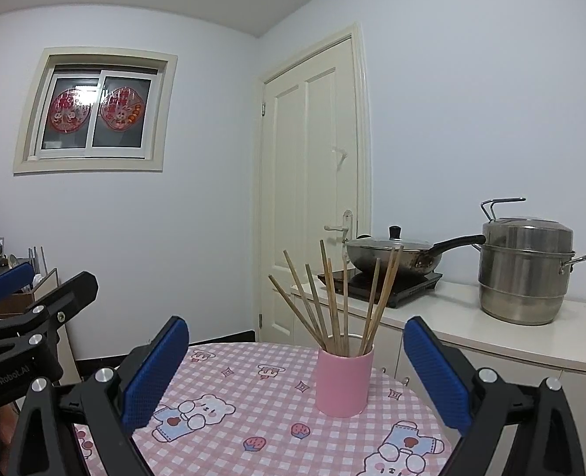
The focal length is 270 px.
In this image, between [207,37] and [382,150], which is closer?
[382,150]

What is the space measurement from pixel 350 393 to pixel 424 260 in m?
0.471

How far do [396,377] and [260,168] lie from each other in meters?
1.610

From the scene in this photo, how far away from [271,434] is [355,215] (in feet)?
3.469

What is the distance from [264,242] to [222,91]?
1133mm

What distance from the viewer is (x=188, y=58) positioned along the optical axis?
4.987 ft

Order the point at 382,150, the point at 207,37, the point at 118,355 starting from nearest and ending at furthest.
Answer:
1. the point at 382,150
2. the point at 118,355
3. the point at 207,37

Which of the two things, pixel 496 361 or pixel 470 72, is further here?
pixel 470 72

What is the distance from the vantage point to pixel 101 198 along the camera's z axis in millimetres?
1302

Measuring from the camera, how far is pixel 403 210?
1.043 meters

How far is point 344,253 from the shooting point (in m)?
1.286

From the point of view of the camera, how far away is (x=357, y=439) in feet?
0.910

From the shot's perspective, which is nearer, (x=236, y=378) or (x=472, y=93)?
(x=236, y=378)

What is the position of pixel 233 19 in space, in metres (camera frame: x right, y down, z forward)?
(-0.466, -1.713, 1.581)

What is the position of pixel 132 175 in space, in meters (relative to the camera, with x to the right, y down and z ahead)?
(-0.974, -0.383, 1.410)

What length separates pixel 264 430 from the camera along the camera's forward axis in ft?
0.989

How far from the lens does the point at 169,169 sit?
5.101 feet

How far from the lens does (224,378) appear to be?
1.407 feet

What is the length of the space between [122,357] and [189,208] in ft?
3.563

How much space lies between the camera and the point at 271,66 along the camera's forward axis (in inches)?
68.26

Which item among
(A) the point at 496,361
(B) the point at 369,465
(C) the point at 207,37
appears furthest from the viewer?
(C) the point at 207,37

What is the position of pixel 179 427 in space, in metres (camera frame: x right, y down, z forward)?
(-0.158, 0.261, 0.284)

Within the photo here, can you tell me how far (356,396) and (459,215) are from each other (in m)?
0.797
